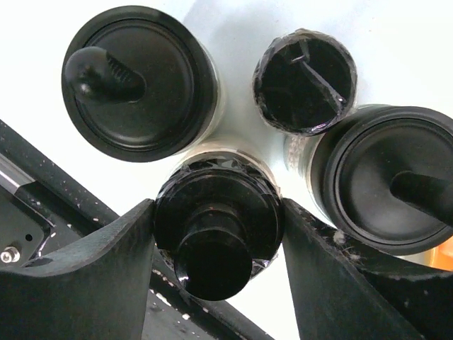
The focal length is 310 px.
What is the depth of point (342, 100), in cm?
11.8
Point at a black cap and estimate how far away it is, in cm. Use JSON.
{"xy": [139, 84], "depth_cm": 10.7}
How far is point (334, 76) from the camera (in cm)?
11.6
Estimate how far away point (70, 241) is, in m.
0.250
